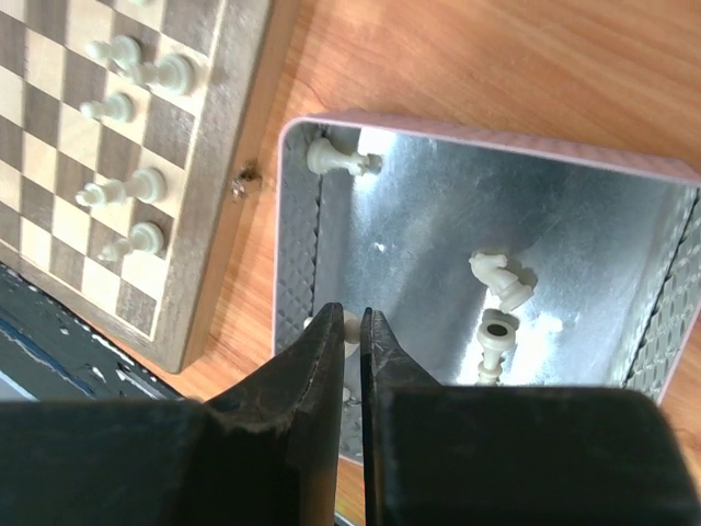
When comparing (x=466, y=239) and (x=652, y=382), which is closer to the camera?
(x=652, y=382)

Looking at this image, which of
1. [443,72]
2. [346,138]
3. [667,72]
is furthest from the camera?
[346,138]

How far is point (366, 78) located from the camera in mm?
228

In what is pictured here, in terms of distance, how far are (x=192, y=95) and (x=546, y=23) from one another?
170mm

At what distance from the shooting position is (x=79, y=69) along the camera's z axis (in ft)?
0.866

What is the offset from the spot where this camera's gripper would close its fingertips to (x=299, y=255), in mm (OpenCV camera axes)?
(-28, -21, 101)

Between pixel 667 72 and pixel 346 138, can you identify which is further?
pixel 346 138

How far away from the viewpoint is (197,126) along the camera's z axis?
0.246 metres

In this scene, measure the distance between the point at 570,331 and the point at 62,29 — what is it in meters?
0.310

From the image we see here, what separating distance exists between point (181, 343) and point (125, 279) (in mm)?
54

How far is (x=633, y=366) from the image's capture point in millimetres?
217

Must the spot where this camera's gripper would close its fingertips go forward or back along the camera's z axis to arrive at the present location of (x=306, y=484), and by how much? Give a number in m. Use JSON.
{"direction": "back", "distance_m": 0.091}

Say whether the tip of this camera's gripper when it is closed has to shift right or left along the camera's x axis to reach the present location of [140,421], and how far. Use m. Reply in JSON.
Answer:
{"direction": "left", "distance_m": 0.016}

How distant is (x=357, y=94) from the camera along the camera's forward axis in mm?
232

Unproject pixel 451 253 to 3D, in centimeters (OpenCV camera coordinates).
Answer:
(5.2, -0.5, 23.7)

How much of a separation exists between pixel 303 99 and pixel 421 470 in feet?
0.778

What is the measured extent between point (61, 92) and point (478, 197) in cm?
24.2

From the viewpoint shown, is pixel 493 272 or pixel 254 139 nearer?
pixel 493 272

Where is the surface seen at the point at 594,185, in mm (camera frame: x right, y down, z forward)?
(107, -34, 200)

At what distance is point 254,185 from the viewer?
0.877 feet

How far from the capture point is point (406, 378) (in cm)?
8.8

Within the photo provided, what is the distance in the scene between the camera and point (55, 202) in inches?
12.16

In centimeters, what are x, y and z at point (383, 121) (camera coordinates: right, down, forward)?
(1.5, -6.2, 20.3)

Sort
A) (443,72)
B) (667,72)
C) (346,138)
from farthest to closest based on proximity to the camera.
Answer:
1. (346,138)
2. (443,72)
3. (667,72)

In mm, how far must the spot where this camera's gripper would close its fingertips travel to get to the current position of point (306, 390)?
69

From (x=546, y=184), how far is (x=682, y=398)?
0.124 metres

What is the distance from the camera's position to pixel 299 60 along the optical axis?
238 millimetres
